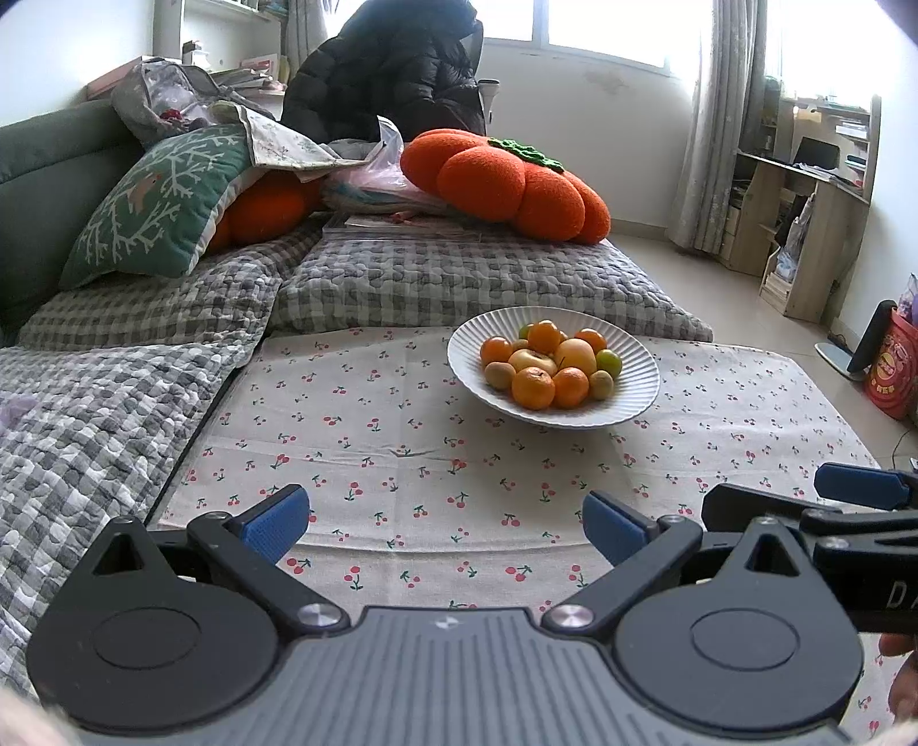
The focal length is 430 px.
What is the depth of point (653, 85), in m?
1.754
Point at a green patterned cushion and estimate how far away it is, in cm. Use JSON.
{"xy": [154, 224], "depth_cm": 45.1}
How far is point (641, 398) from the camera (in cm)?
36.3
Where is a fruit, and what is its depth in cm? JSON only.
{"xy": [533, 387], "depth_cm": 35.9}
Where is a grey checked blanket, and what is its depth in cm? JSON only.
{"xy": [351, 280], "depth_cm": 51.0}
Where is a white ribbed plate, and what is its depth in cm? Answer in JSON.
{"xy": [638, 381], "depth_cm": 39.1}
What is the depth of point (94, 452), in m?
0.264
